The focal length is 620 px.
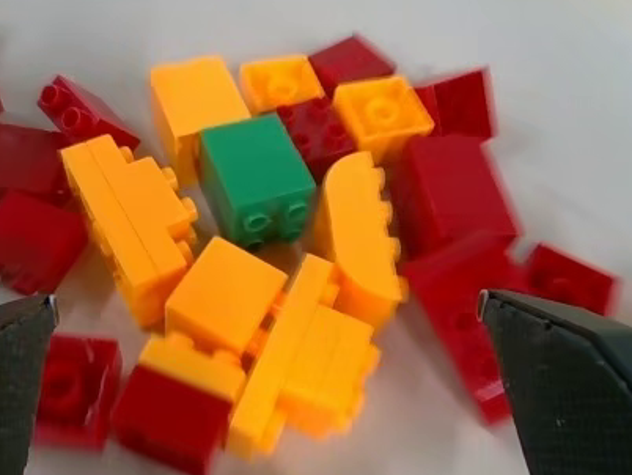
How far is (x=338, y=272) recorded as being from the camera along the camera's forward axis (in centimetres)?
18.7

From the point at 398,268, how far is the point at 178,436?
101mm

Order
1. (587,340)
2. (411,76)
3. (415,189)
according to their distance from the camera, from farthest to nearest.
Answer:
1. (411,76)
2. (415,189)
3. (587,340)

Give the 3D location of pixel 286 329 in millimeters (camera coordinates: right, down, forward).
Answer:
(-8, 26, 171)

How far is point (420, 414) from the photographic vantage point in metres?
0.20

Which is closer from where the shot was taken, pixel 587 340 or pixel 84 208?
pixel 587 340

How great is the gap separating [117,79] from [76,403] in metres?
0.15

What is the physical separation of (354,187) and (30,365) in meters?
0.14

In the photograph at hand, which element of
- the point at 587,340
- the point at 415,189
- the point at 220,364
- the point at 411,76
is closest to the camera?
the point at 587,340

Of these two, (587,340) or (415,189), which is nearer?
(587,340)

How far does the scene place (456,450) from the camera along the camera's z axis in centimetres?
19.1

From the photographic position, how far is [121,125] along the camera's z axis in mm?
229

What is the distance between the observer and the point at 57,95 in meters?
0.21

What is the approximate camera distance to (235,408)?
0.519ft

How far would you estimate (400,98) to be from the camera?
9.59 inches

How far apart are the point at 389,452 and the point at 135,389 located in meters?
0.08

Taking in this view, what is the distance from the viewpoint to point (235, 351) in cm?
16.7

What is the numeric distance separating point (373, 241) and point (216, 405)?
0.231ft

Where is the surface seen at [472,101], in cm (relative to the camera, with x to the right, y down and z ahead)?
(5.9, -5.2, 24.8)

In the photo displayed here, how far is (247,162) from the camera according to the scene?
0.671 feet

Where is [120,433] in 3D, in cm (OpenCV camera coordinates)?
(-5.2, 5.2, 15.9)

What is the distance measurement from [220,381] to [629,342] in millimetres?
108
